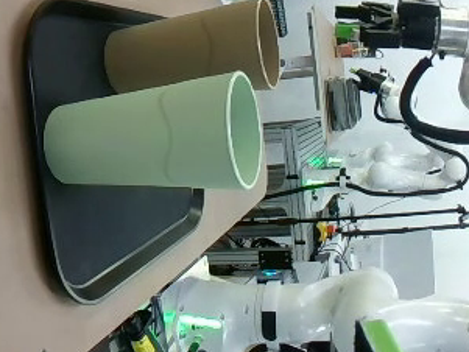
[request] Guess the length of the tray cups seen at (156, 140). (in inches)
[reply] Roughly 6.9 inches
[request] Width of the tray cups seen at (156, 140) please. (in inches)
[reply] Roughly 2.8 inches
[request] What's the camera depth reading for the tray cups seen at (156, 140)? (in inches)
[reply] Roughly 15.6 inches
